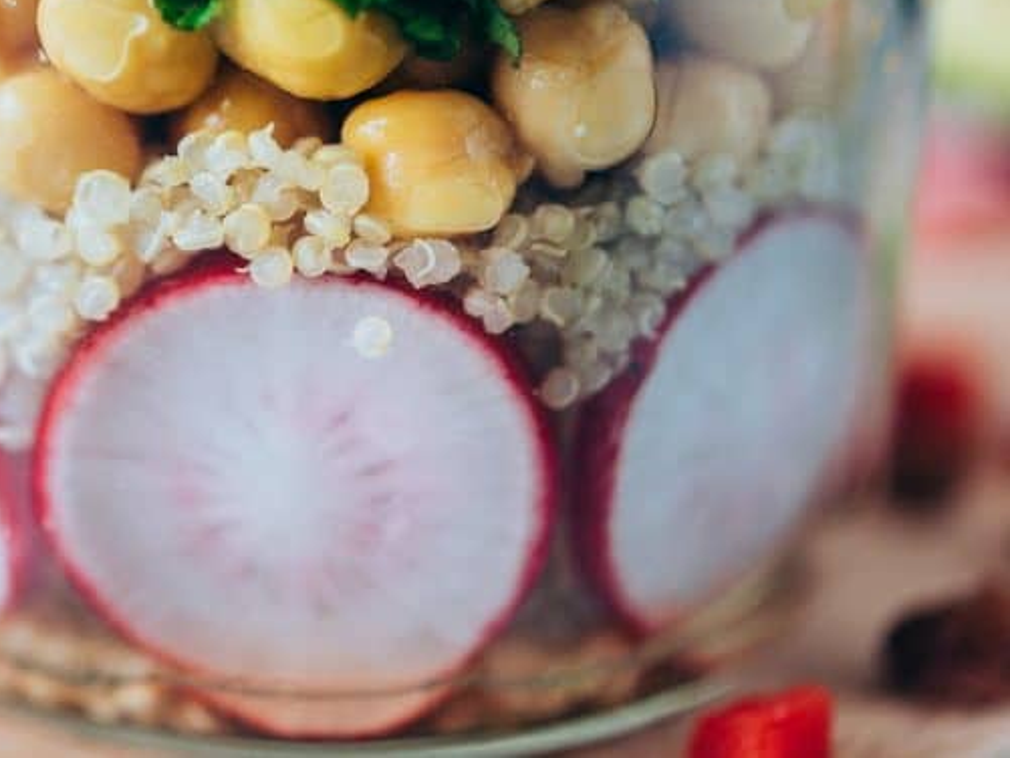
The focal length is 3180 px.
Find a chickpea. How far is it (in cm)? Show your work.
Position in the image: (303, 35)
Endpoints: (224, 1), (390, 71)
Apparent span = sqrt((390 - 224)**2 + (71 - 1)**2) = 180 px
Actual span ~ 1.1 cm
Depth = focal length * actual span / apparent span = 3180 * 1.1 / 180 = 19.4 cm
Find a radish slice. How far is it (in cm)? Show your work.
Position in the image: (297, 494)
Endpoints: (47, 410), (535, 571)
Apparent span = sqrt((535 - 47)**2 + (571 - 410)**2) = 514 px
Actual span ~ 3.5 cm
Depth = focal length * actual span / apparent span = 3180 * 3.5 / 514 = 21.7 cm
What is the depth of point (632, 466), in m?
0.221
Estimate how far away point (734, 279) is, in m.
0.221
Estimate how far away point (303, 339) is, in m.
0.210
